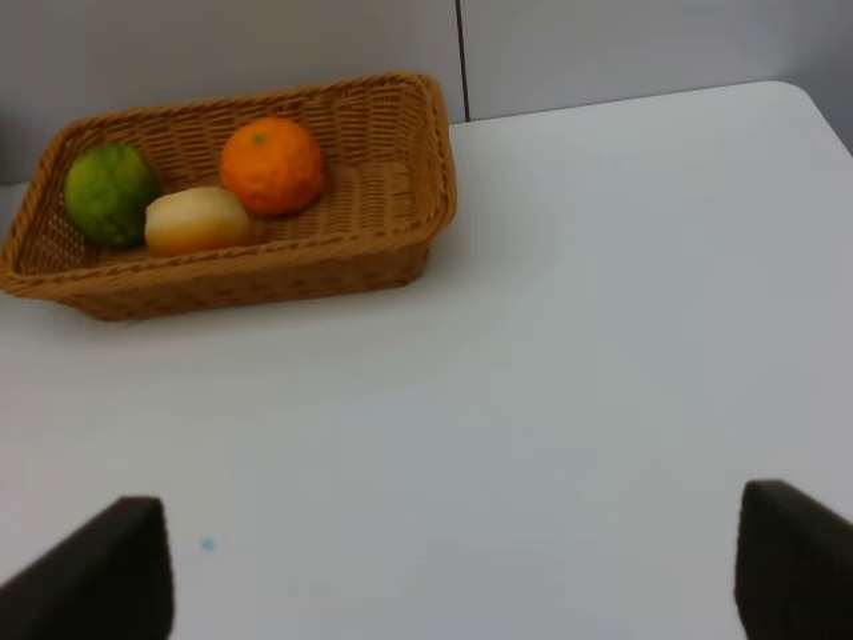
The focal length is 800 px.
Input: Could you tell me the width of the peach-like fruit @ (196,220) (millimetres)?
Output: 41
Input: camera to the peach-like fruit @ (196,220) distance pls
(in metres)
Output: 0.505
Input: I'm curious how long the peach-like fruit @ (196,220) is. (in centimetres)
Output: 6.3
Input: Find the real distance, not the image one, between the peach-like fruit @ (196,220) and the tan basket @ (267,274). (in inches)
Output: 2.1
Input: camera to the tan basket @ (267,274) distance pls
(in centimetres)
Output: 50.9
